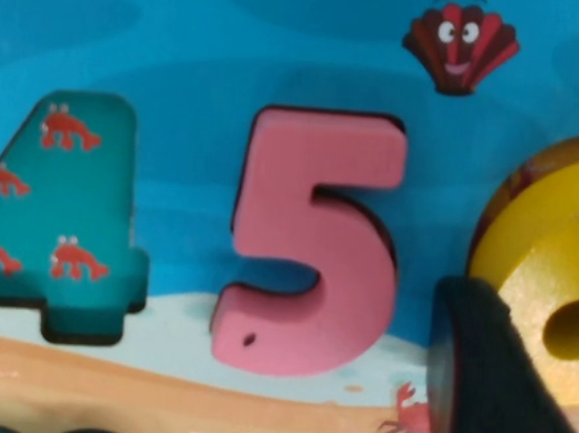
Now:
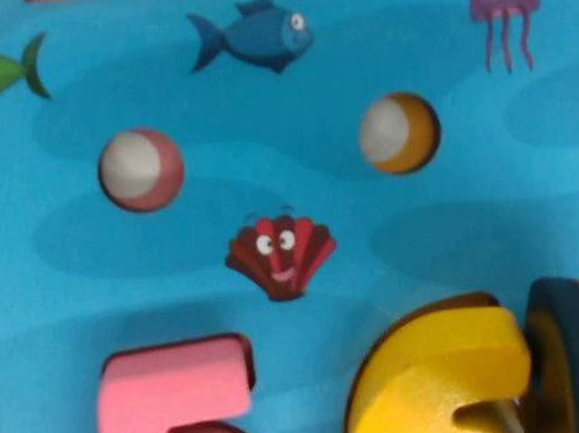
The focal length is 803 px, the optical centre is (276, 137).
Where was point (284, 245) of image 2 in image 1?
[466, 37]
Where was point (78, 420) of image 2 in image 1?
[220, 163]
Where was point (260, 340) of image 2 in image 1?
[415, 128]
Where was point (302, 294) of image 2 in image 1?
[470, 93]
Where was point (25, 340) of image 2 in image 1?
[187, 71]
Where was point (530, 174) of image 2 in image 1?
out of view
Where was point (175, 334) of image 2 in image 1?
[334, 102]
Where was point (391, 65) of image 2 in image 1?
out of view
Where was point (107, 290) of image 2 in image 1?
[279, 40]
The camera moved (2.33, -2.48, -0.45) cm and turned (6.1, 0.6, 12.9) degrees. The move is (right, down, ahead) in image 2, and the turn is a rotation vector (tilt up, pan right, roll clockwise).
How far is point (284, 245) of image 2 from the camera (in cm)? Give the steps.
Same point in image 1: (466, 37)
Lens distortion: small
Without the rotation = (466, 37) rotated by (-6.1, -0.6, -12.9) degrees = (438, 84)
Parallax in y = 84 - 245 = -161 px
Pixels from centre = 84 - 137 = -53 px
Depth = (focal length * move down - pixels from centre * move ahead) / parallax = (803 * (-2.48) - (-53) * (-0.45)) / (-161) = (-1991.44 - 23.85) / (-161) = -2015.29 / (-161) = 12.5 cm
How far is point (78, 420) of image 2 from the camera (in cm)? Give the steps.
Same point in image 1: (220, 163)
Lens distortion: small
Without the rotation = (220, 163) rotated by (-6.1, -0.6, -12.9) degrees = (228, 262)
Parallax in y = 262 - 420 = -158 px
Pixels from centre = 262 - 137 = 125 px
Depth = (focal length * move down - pixels from centre * move ahead) / parallax = (803 * (-2.48) - 125 * (-0.45)) / (-158) = (-1991.44 - (-56.25)) / (-158) = -1935.19 / (-158) = 12.2 cm
